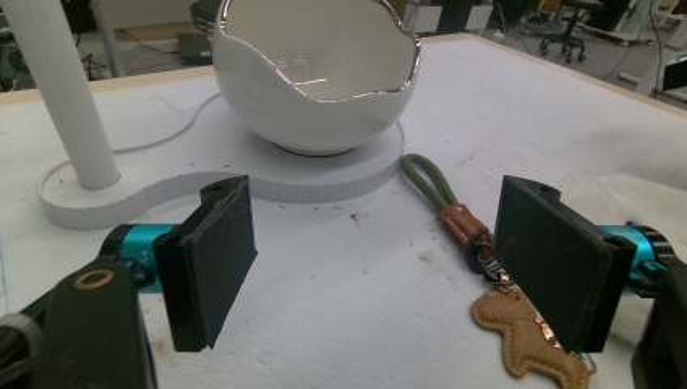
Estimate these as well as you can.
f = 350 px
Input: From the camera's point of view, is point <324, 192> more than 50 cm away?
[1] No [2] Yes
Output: 1
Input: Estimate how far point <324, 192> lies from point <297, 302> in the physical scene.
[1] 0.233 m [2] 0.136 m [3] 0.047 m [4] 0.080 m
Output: 4
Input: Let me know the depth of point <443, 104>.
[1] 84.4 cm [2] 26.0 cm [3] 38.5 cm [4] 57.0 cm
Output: 3
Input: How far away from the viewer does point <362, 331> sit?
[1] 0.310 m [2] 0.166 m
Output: 2
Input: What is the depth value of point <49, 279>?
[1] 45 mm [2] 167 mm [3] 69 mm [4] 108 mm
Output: 2
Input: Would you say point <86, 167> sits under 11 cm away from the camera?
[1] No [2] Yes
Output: 1
